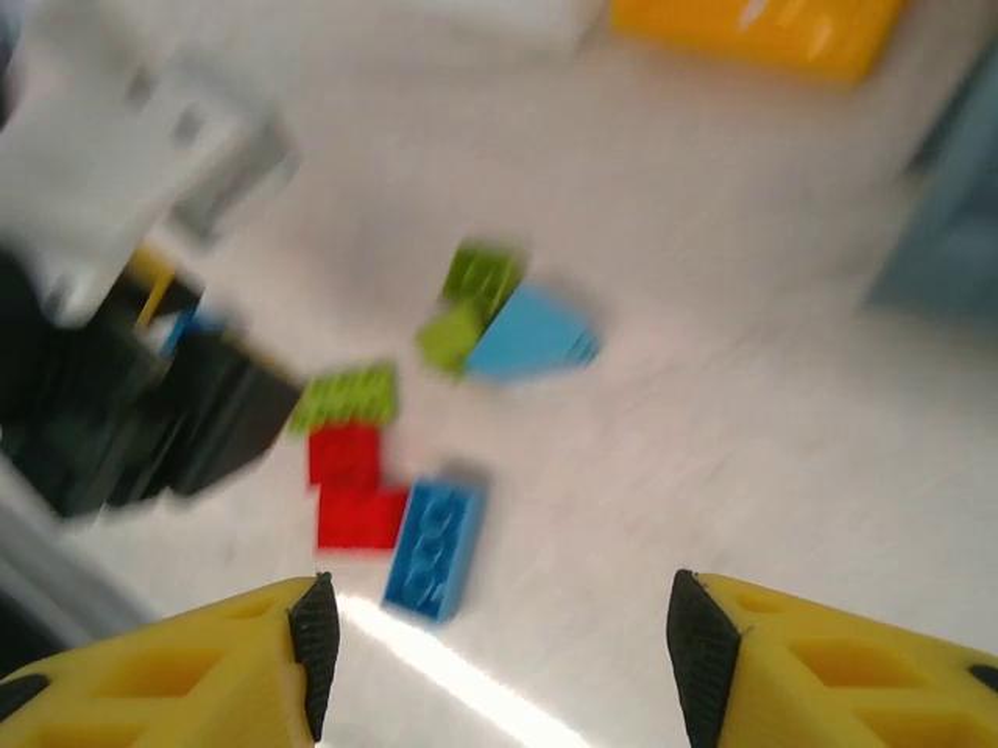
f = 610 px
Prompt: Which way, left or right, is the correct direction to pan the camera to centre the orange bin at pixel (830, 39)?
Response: right

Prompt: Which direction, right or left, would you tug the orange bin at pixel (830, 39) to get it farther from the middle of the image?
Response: right

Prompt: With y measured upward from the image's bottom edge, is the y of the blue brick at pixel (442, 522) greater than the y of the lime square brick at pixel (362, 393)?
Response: no

